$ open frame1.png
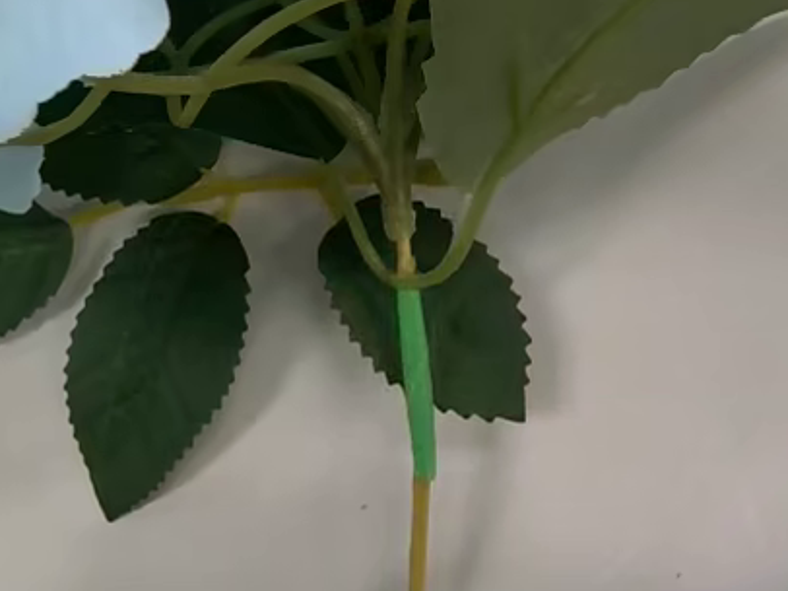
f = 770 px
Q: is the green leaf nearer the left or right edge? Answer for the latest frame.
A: Left.
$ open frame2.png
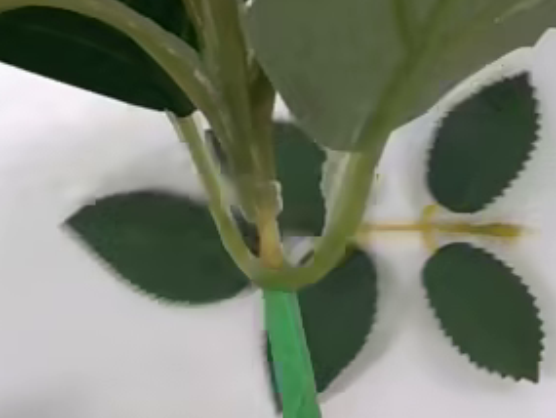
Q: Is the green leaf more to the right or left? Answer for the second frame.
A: Right.
